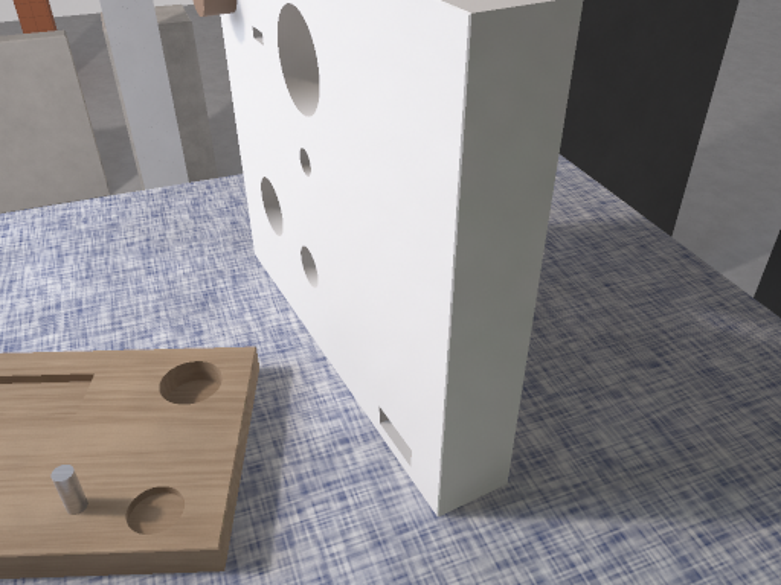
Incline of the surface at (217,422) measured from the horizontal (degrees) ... 0
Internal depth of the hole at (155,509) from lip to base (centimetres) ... 0.4
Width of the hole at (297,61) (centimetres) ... 4.2
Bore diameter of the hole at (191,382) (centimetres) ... 2.8
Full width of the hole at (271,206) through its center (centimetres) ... 3.2
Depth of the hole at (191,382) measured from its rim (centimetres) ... 1.2
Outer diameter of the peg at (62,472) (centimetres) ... 0.8
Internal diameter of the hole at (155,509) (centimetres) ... 2.1
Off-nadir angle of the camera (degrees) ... 53
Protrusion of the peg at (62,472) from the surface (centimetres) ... 1.9
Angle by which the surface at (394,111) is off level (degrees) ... 90
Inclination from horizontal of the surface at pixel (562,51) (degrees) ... 90
